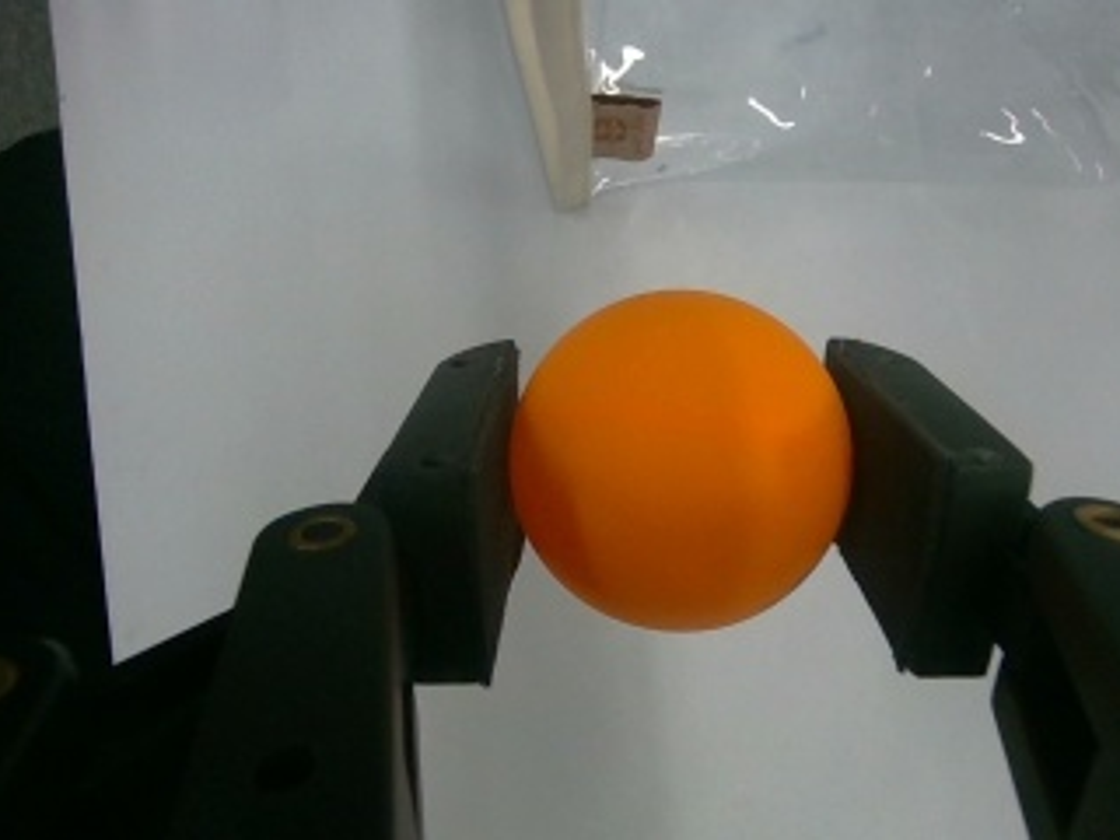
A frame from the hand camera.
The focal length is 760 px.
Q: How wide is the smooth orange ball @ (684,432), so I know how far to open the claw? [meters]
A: approx. 0.042 meters
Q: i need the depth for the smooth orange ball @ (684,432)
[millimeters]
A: approx. 89 millimeters
